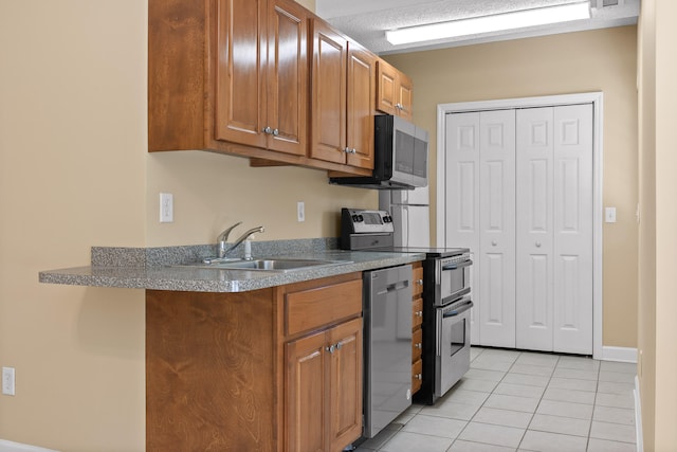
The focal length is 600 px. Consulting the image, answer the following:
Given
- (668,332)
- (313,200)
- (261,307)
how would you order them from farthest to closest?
(313,200)
(261,307)
(668,332)

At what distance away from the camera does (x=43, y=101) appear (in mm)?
2520

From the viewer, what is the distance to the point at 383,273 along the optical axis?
9.53 feet

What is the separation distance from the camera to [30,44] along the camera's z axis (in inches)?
100

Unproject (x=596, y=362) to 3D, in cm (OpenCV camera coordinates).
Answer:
(200, 106, 463)

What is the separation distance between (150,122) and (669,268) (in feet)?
6.10

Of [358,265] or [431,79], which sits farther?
[431,79]

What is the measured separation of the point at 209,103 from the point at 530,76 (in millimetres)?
3551

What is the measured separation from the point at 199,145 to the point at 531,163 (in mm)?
3492

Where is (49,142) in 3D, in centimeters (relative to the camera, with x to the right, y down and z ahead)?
(-122, -35, 251)

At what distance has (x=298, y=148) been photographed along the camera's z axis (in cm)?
281

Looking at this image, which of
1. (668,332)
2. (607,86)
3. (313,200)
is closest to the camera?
(668,332)

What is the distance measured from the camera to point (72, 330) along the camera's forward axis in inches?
96.3

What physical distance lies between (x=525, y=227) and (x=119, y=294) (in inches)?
142

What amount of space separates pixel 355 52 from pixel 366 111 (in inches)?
13.8

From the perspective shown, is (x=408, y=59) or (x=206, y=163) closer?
(x=206, y=163)

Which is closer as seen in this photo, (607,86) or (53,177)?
(53,177)

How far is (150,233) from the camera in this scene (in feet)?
7.59

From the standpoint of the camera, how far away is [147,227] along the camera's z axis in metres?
2.30

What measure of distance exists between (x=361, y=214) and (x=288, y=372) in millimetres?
2016

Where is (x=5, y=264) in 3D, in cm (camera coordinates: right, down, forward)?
(-146, 17, 262)

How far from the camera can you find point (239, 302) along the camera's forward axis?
213 cm

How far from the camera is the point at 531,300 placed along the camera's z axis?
16.3 feet
